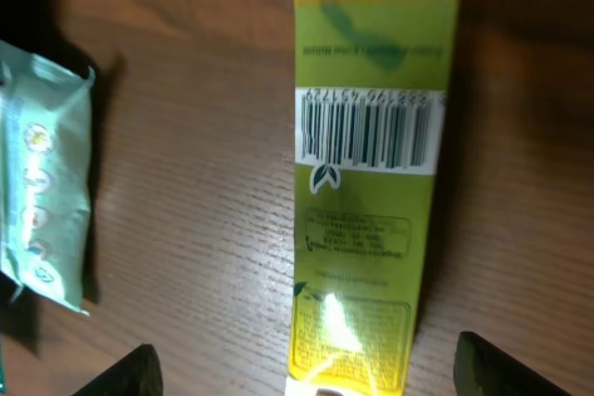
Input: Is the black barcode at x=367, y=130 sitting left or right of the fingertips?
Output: Right
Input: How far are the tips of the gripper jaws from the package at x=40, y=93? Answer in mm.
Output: Approximately 161 mm
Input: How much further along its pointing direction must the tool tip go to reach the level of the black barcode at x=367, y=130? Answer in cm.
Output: Approximately 5.0 cm
